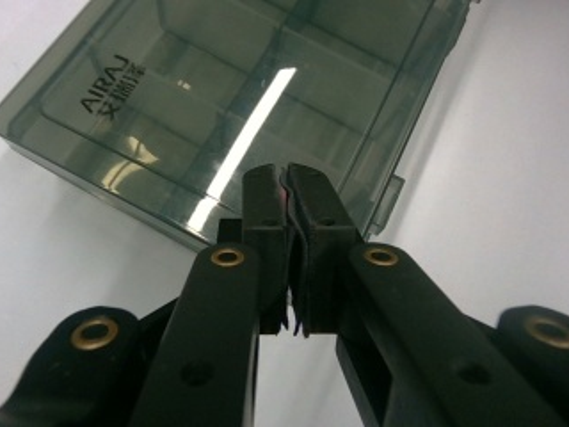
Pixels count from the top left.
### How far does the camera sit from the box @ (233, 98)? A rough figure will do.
It's roughly 15 cm from the lens.

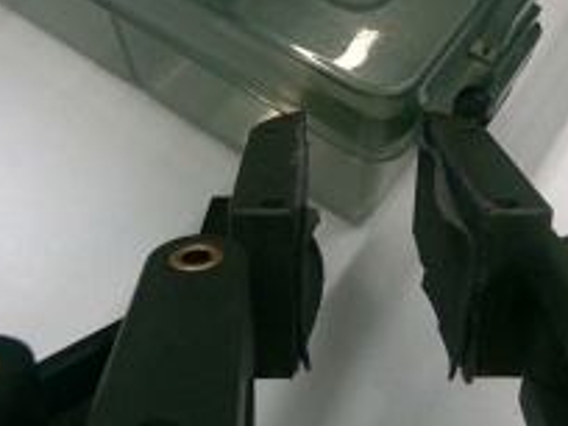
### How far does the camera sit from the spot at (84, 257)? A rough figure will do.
It's roughly 13 cm from the lens.

